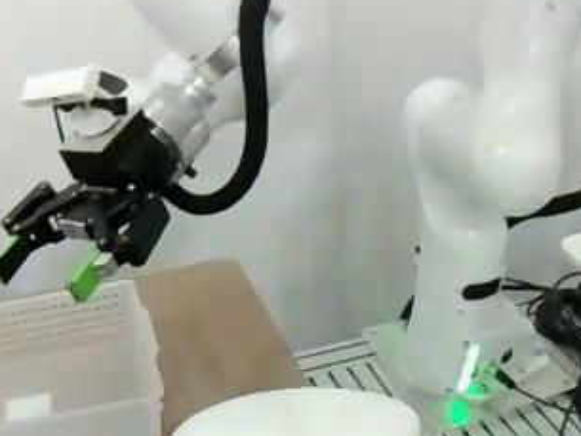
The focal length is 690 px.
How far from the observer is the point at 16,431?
55.7 centimetres

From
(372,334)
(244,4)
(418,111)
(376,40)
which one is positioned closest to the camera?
(244,4)

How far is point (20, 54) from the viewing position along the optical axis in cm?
132.6

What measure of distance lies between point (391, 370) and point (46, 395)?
0.483 meters

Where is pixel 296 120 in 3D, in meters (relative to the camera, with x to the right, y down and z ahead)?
(0.014, -0.237, 1.673)

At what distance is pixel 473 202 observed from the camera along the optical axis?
81.3cm

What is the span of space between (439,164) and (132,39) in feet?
2.776

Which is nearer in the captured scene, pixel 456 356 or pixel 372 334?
pixel 456 356

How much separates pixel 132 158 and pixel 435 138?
1.293ft

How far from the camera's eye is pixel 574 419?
2.823 ft

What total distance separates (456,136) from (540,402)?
39.6cm

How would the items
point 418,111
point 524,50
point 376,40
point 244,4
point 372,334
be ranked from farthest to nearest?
point 376,40
point 372,334
point 418,111
point 524,50
point 244,4

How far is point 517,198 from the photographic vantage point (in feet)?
2.432

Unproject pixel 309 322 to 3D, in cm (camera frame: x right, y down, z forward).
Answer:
(5.5, 29.5, 194.2)

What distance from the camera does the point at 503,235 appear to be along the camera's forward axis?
84.6cm

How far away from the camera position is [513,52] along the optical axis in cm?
72.7

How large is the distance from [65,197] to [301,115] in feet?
3.777

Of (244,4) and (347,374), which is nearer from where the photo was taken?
(244,4)

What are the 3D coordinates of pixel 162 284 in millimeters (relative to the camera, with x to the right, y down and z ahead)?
(-167, 86, 893)

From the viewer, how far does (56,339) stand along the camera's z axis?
75.6 cm

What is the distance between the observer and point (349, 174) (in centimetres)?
177.5

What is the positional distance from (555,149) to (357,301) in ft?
4.158

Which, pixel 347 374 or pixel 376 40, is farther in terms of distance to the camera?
pixel 376 40
